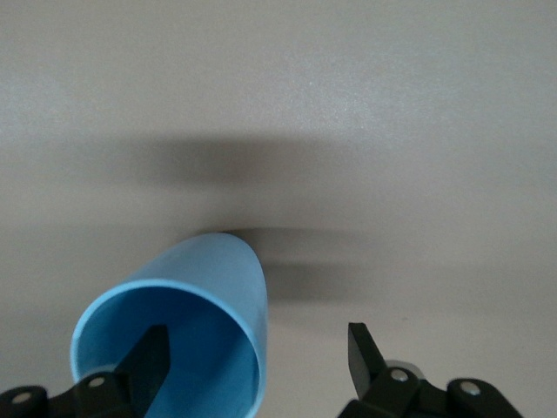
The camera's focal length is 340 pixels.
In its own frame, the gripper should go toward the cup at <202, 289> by 2 cm left and 3 cm up.
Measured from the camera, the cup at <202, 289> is 13 cm away.
